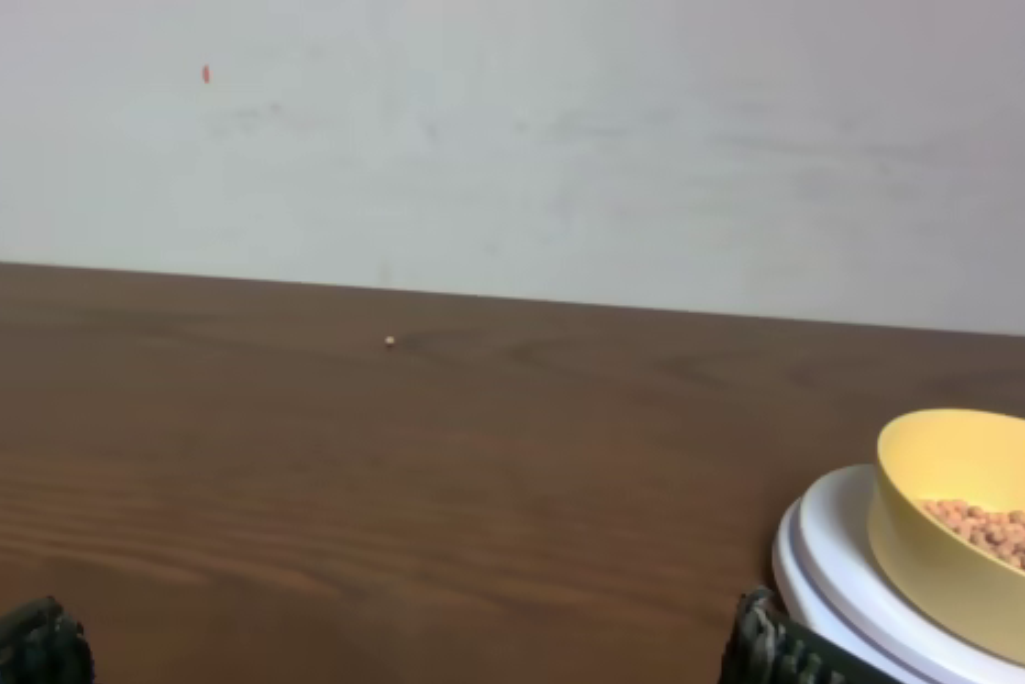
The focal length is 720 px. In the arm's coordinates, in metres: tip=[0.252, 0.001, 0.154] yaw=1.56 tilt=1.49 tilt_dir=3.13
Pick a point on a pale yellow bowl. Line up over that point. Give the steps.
Pale yellow bowl: pixel (1006, 462)
Going straight down, the gripper lands: below the image
Gap right in the image ≈ 0.266 m
Gap up in the image ≈ 0.189 m
Image right, in the arm's axes = (cos(yaw), sin(yaw)) = (cos(1.56), sin(1.56)) = (0.011, 1.000)
Image up, in the arm's axes = (-sin(yaw), cos(yaw)) = (-1.000, 0.011)
Move = gap right · image right + gap up · image up = 0.266 · (0.011, 1.000) + 0.189 · (-1.000, 0.011) = (-0.186, 0.268) m
New position = tip + move = (0.252, 0.001) + (-0.186, 0.268) = (0.066, 0.269) m
Length of the move = √((-0.186)² + 0.268²) = 0.326 m
Already lined up (within 0.02 m)? 0.326 ≥ 0.02, so no
